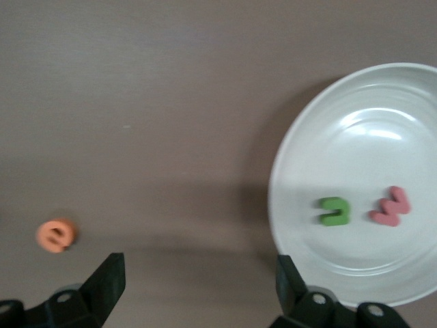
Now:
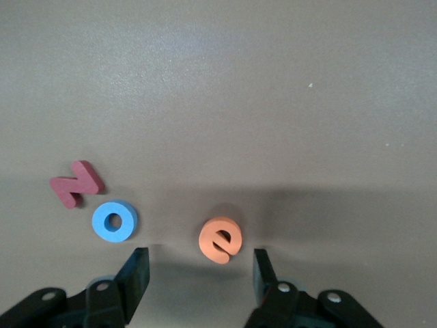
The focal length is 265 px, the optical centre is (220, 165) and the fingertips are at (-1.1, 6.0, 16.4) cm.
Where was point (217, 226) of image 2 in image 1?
[50, 226]
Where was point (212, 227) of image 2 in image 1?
[46, 227]
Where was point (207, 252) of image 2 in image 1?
[42, 246]
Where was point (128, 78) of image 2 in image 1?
out of view
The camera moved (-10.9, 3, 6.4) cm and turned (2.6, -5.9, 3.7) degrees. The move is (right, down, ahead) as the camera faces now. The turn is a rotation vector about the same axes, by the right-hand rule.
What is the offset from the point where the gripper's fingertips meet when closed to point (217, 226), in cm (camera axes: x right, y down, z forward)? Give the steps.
Same point in image 1: (50, 226)
Lens distortion: small
Corrected for the turn = (50, 226) rotated by (-2.6, 5.9, -3.7) degrees = (89, 244)
Disparity in x = 89 - 217 = -128 px
Pixels from centre = 89 - 220 = -131 px
Depth = (focal length * move right - pixels from centre * move ahead) / disparity = (265 * (-10.9) - (-131) * 6.4) / (-128) = (-2888.5 - (-838.4)) / (-128) = -2050.1 / (-128) = 16.0 cm
Right of the camera = (x - centre x) * depth / focal length = (217 - 220) * 16.0 / 265 = -0.2 cm
Down from the camera = (y - centre y) * depth / focal length = (226 - 165) * 16.0 / 265 = 3.7 cm
From the fingertips = (right, down, depth) - fingertips = (-0.2, 3.7, 16.0) - (-1.1, 6.0, 16.4) = (0.9, -2.3, -0.4) cm
Between the fingers? no
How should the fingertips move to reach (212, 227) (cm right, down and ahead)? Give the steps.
Same point in image 1: (46, 227)
Lens distortion: small
Corrected for the turn = (46, 227) rotated by (-2.6, 5.9, -3.7) degrees = (85, 246)
Disparity in x = 85 - 212 = -127 px
Pixels from centre = 85 - 220 = -135 px
Depth = (focal length * move right - pixels from centre * move ahead) / disparity = (265 * (-10.9) - (-135) * 6.4) / (-127) = (-2888.5 - (-864)) / (-127) = -2024.5 / (-127) = 15.9 cm
Right of the camera = (x - centre x) * depth / focal length = (212 - 220) * 15.9 / 265 = -0.5 cm
Down from the camera = (y - centre y) * depth / focal length = (227 - 165) * 15.9 / 265 = 3.7 cm
From the fingertips = (right, down, depth) - fingertips = (-0.5, 3.7, 15.9) - (-1.1, 6.0, 16.4) = (0.6, -2.3, -0.5) cm
Between the fingers? no
